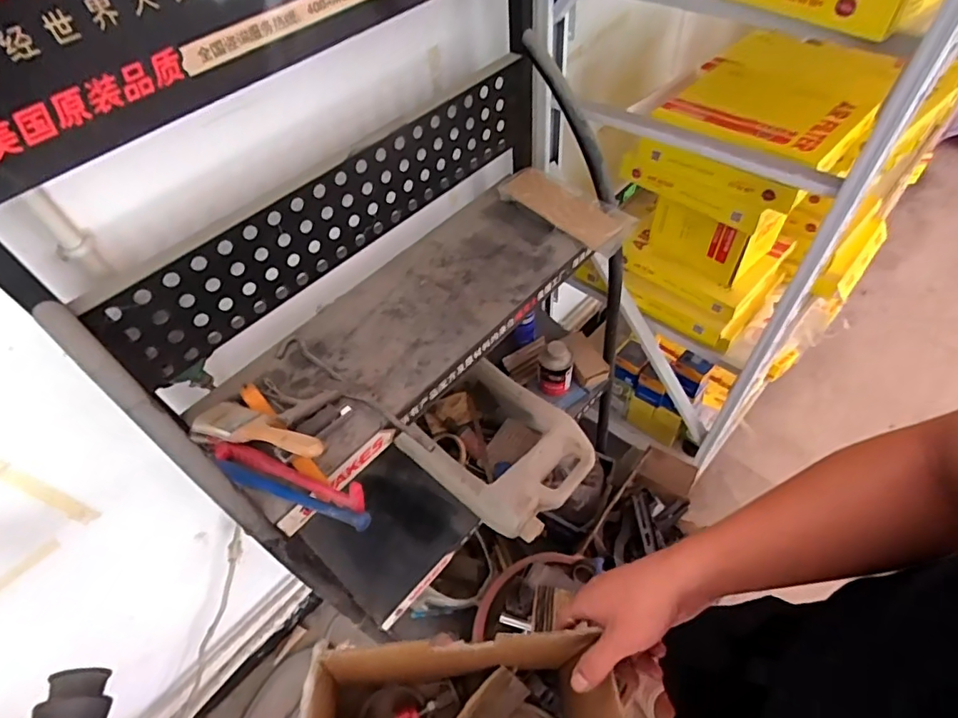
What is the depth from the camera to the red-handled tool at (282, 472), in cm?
58.3
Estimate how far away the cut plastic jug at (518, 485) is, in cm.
93.9
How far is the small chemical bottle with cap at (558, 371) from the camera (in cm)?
100.0
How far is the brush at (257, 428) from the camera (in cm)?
60.1
